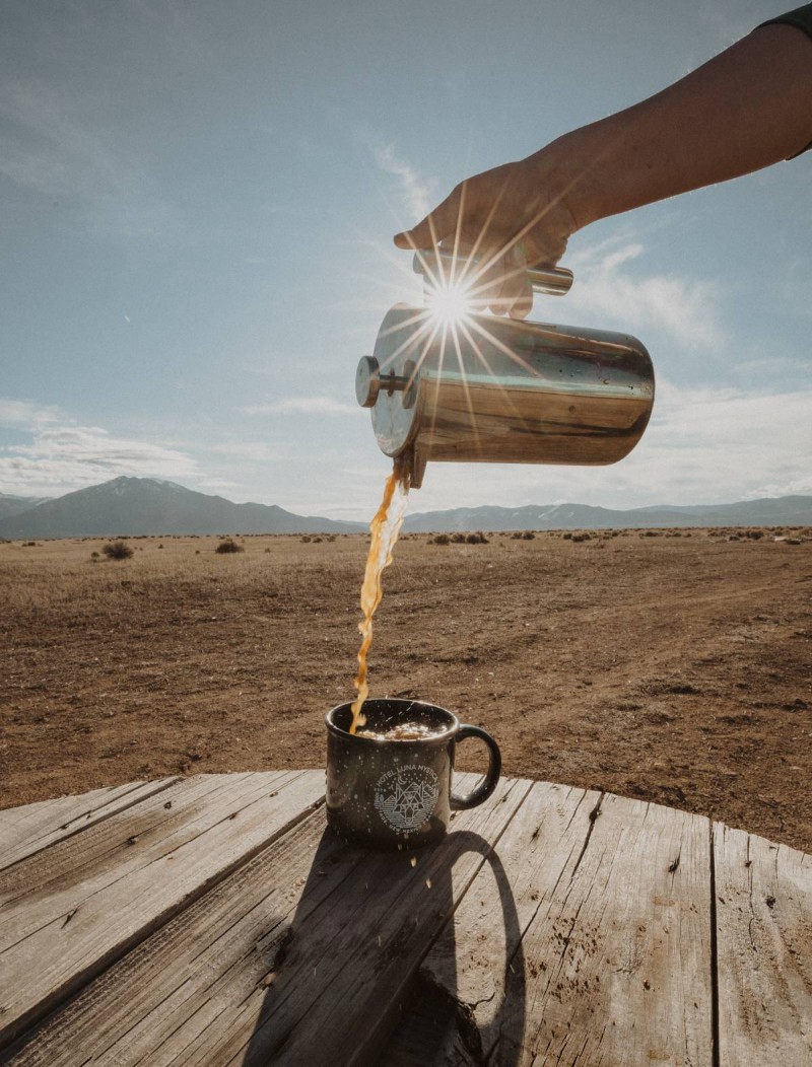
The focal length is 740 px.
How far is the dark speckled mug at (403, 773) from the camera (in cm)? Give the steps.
Opposite edges: (325, 773), (501, 773)
Real span ~ 14.0 cm
Apparent span = 501 - 325 = 176 px
Depth = focal length * real span / apparent span = 740 * 14.0 / 176 = 58.9 cm
